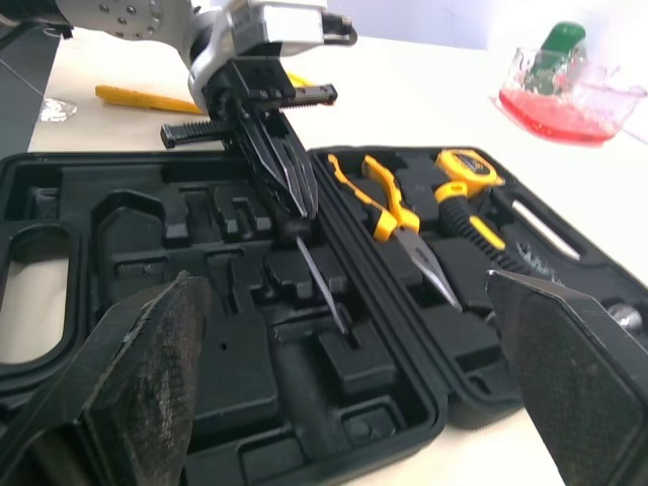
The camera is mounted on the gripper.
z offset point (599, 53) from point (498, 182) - 304mm
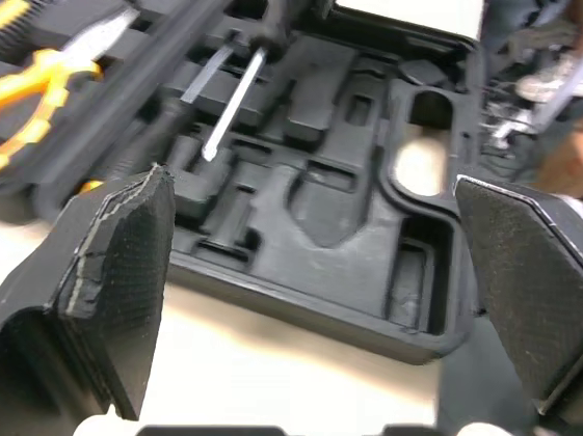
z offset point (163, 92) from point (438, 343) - 75mm
